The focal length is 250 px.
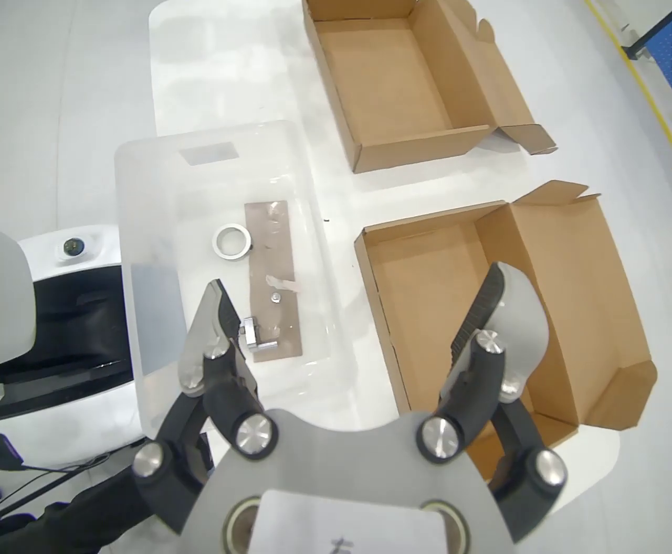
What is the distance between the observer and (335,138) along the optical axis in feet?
1.28

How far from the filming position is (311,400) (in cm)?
31.9

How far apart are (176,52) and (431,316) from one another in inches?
22.68

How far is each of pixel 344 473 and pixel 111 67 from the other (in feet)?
6.48

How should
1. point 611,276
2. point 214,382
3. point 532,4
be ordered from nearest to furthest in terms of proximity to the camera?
1. point 214,382
2. point 611,276
3. point 532,4

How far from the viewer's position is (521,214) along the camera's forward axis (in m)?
0.35

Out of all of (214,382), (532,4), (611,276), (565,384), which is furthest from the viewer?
(532,4)

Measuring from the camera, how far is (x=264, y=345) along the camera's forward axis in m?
0.32

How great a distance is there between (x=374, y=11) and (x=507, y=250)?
19.50 inches

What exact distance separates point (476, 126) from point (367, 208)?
19.6 cm

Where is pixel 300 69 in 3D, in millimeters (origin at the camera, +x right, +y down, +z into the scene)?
(-72, -331, 406)

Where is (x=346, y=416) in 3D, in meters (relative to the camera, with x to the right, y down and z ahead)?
(0.005, 0.195, 0.323)

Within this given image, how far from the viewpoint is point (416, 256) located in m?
0.37

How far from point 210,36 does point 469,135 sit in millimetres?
452

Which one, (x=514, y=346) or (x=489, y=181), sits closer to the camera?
(x=514, y=346)

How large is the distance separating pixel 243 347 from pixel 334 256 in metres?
0.17

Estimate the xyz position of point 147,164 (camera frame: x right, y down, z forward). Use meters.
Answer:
(-0.214, -0.112, 0.259)

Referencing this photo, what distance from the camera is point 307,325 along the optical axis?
1.103 ft

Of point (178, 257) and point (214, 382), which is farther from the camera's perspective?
point (178, 257)

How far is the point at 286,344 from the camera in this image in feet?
1.07

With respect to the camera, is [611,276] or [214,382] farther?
[611,276]

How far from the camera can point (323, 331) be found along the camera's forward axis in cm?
33.8

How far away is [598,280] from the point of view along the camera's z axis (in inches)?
15.52
